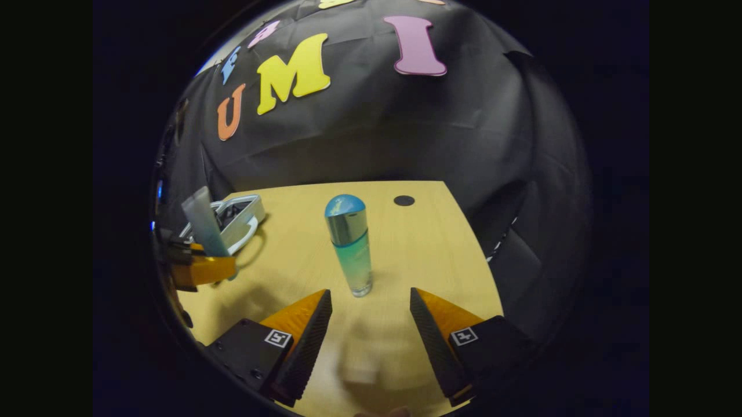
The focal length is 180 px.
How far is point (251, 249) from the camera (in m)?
0.325
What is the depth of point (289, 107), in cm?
48.6
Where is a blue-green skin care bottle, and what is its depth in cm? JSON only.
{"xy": [344, 210], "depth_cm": 14.0}
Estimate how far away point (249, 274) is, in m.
0.261
